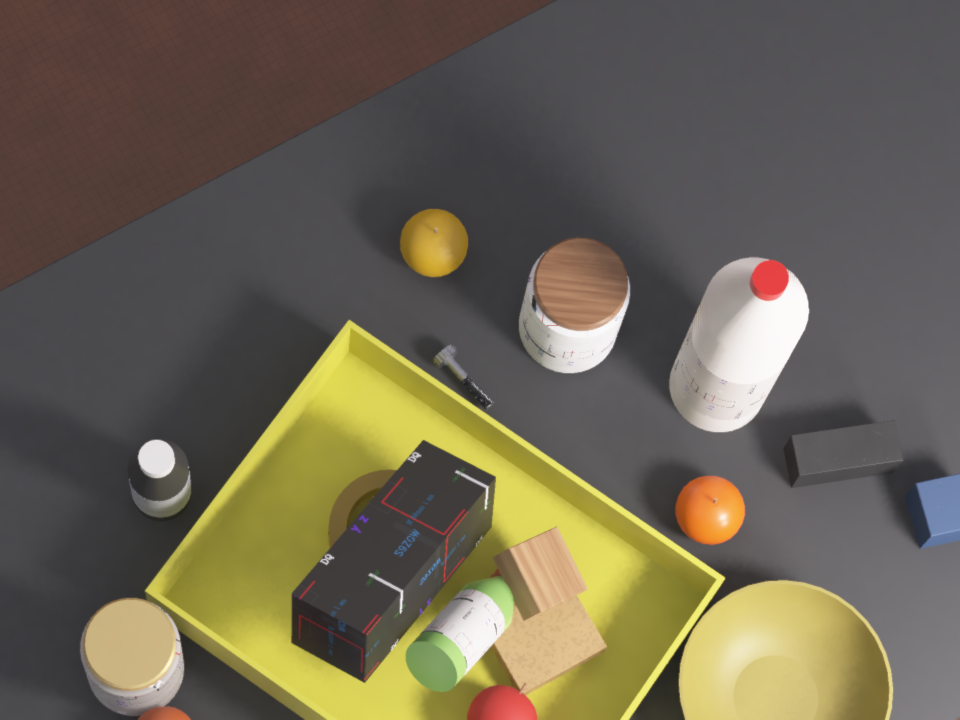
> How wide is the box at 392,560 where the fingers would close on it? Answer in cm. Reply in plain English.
A grasp on the box at 392,560 requires a jaw opening of about 10 cm.
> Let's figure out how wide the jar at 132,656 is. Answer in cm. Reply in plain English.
The width across the jar at 132,656 works out to 8 cm.
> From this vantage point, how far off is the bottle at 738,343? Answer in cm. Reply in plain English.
The distance between the lens and the bottle at 738,343 is 247 cm.
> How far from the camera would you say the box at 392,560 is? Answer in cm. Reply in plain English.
Judging by eye, the box at 392,560 is 249 cm from the camera.
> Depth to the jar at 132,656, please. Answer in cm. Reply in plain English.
From the lens, the jar at 132,656 is about 249 cm away.
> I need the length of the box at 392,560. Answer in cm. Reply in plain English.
At its longest, the box at 392,560 measures roughly 22 cm.
